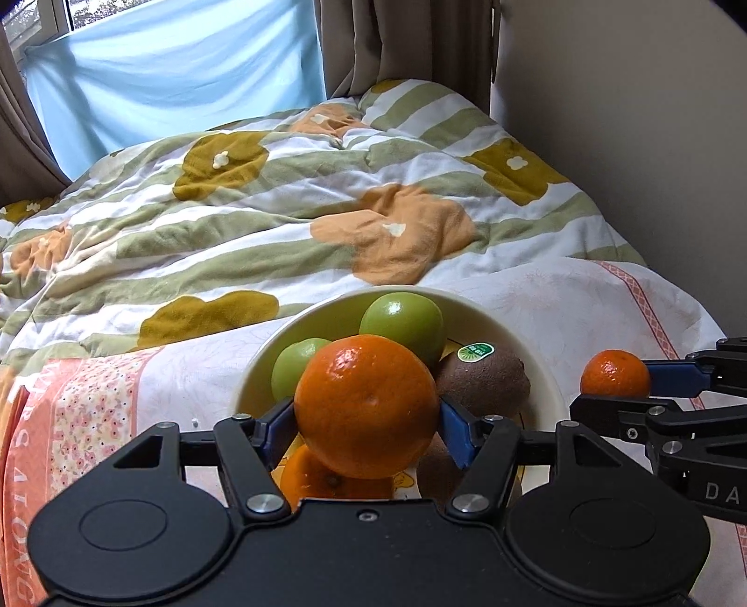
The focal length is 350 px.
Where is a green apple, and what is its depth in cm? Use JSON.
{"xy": [408, 319], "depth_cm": 20.2}
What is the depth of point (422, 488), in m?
0.17
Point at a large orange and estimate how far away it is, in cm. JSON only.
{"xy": [367, 401], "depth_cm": 11.8}
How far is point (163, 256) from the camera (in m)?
0.60
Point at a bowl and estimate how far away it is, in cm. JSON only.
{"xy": [333, 319], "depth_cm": 23.3}
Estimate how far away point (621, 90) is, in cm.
53.7
